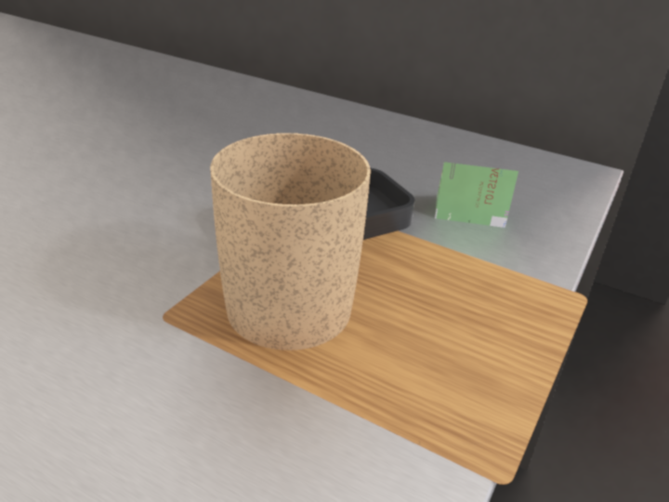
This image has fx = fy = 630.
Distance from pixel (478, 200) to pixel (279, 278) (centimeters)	33
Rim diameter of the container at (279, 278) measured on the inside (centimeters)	13
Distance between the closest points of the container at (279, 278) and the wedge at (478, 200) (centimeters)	18
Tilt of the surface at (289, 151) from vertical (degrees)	0
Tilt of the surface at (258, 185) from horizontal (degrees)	89
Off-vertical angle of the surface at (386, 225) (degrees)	0
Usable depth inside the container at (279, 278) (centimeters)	15
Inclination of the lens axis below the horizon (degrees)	34
